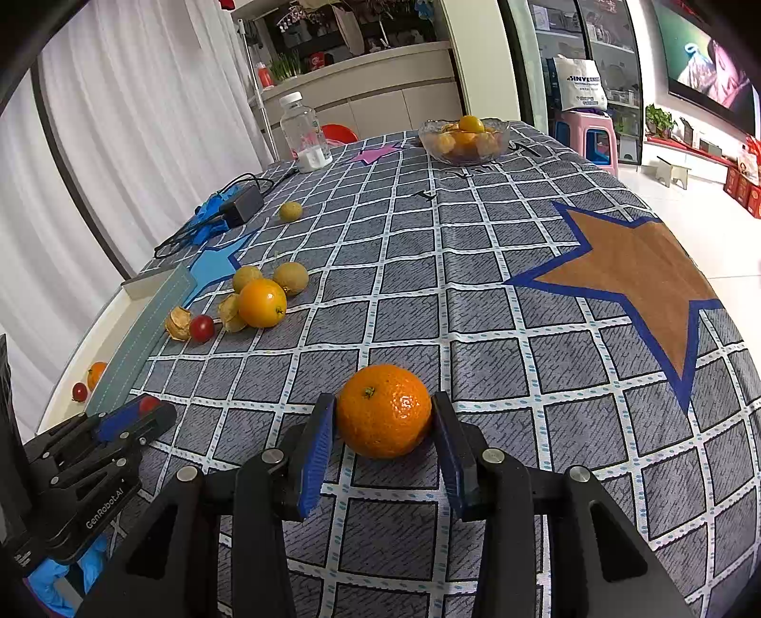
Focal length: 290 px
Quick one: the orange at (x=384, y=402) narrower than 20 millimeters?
no
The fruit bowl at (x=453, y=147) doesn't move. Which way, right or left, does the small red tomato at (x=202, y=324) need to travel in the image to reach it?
right
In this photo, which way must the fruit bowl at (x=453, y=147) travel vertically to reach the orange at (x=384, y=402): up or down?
down
